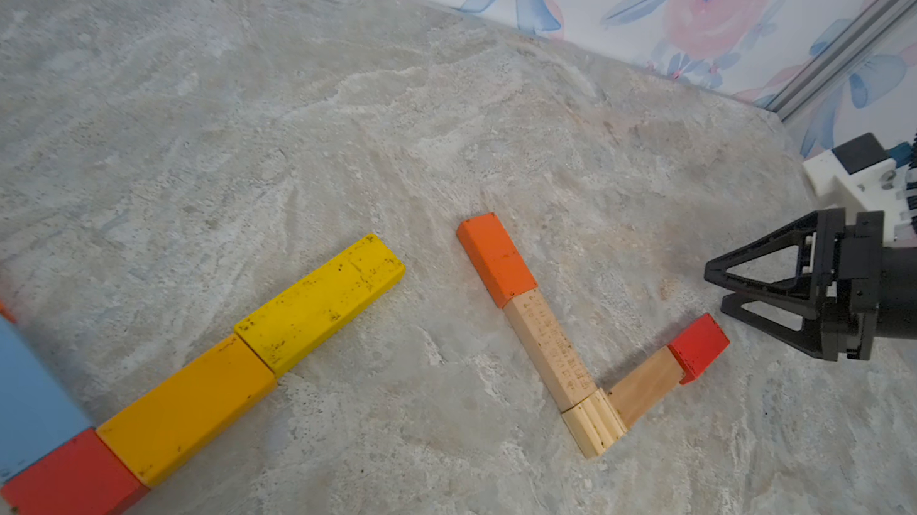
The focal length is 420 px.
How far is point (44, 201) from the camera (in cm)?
20.5
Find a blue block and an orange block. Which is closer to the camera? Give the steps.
Blue block: at (24, 407), depth: about 16.0 cm
Orange block: at (485, 239), depth: about 28.5 cm
Compare the depths: 16.0 < 28.5
Answer: blue block
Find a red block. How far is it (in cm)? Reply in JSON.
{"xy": [75, 490], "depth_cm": 15.6}
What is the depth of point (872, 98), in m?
0.581
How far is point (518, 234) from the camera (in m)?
0.321
